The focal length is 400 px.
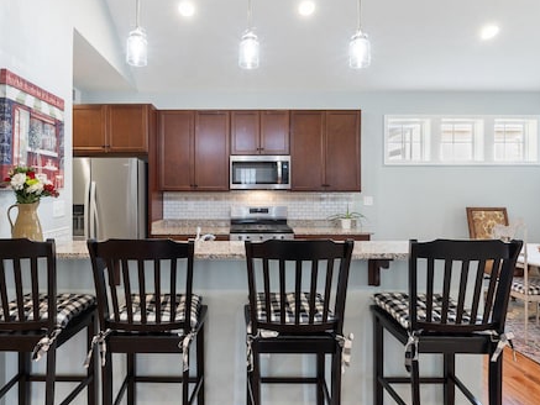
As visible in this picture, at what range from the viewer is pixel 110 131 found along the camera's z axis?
14.2 feet

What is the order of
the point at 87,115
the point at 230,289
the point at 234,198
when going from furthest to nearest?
1. the point at 234,198
2. the point at 87,115
3. the point at 230,289

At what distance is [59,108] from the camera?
271cm

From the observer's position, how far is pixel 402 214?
17.5 feet

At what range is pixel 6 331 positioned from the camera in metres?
1.72

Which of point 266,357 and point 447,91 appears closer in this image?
point 266,357

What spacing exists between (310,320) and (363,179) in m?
3.80

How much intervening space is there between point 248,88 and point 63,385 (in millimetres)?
3903

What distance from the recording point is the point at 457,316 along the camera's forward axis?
5.79 ft

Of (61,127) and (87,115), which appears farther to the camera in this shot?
(87,115)

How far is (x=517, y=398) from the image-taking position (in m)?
2.71

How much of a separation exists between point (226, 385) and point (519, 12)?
446 centimetres

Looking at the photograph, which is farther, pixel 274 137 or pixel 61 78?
pixel 274 137

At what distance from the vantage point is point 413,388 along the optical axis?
5.92 feet

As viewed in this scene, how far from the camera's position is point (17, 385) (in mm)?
2180

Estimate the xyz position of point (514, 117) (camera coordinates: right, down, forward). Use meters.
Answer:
(3.23, -1.13, 5.44)

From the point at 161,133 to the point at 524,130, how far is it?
4.79 meters

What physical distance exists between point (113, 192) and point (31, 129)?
65.7 inches

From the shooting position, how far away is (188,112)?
4689mm

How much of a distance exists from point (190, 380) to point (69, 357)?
72cm

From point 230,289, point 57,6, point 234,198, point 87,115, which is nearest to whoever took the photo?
point 230,289

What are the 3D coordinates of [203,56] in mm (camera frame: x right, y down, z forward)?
(-778, -1695, 4502)

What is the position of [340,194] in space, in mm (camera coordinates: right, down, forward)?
(896, -109, 5183)
